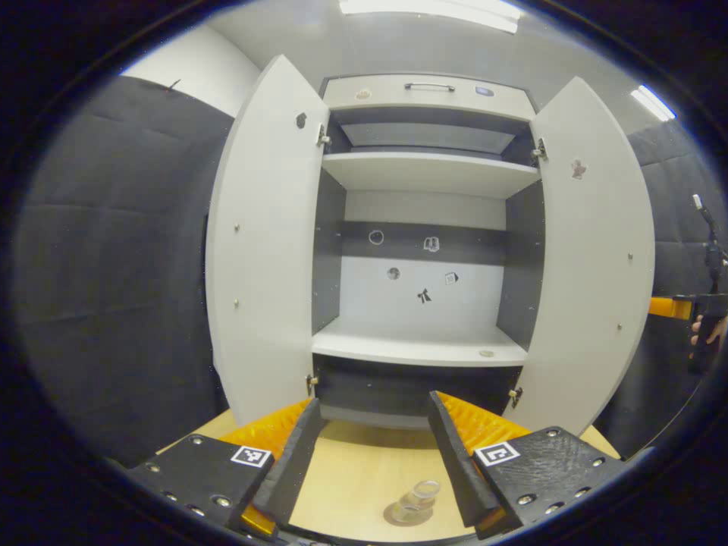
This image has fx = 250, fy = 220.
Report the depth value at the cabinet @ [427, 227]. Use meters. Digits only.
0.713

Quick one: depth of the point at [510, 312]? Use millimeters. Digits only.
587

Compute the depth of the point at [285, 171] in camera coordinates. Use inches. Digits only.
14.0

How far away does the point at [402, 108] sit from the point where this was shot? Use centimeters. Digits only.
44.6

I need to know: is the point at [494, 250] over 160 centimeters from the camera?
no

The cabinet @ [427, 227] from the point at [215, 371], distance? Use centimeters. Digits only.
115.2

